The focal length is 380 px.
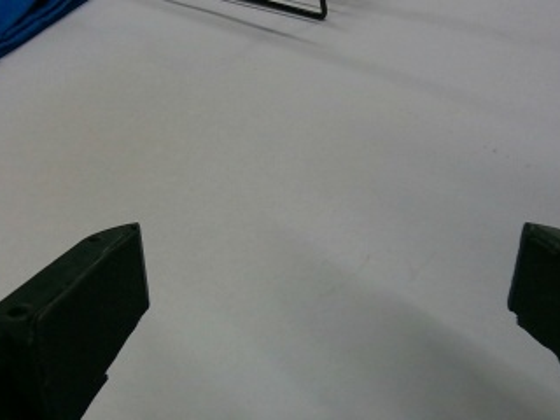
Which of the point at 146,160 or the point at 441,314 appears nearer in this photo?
the point at 441,314

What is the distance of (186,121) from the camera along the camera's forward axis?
23.3 cm

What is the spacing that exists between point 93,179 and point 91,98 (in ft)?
0.279

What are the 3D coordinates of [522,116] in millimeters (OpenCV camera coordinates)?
(117, -45, 180)

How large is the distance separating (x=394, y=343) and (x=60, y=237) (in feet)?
0.559

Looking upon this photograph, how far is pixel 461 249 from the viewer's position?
5.79 inches

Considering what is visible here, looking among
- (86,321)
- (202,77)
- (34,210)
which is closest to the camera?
(86,321)

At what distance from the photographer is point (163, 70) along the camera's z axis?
27.4 centimetres

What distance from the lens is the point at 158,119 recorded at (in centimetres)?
24.0

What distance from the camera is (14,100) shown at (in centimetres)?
29.5

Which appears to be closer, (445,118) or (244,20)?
(445,118)

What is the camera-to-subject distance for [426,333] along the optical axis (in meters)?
0.132

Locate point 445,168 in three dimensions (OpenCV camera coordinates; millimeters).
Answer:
(76, -19, 171)

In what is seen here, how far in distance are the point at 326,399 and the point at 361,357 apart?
1.8 centimetres

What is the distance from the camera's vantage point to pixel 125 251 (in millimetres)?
82

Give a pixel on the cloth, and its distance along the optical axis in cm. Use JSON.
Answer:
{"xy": [0, 18], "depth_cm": 34.7}

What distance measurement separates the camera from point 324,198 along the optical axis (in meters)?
0.176

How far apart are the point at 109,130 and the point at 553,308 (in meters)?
0.246
